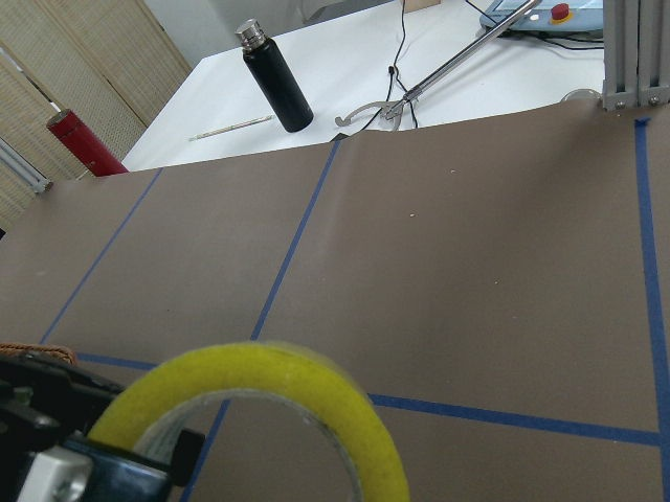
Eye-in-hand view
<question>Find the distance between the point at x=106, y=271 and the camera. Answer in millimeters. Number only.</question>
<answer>800</answer>
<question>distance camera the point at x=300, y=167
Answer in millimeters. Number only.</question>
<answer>750</answer>
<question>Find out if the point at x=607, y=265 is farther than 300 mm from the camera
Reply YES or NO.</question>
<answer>YES.</answer>
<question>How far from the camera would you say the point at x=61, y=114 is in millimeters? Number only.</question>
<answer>1050</answer>
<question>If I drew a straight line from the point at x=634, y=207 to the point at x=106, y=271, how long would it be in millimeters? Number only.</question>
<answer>751</answer>
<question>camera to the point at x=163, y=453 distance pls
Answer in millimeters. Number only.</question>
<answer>151</answer>
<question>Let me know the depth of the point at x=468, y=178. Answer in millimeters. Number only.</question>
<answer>586</answer>
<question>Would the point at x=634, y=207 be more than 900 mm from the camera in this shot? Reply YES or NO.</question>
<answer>NO.</answer>
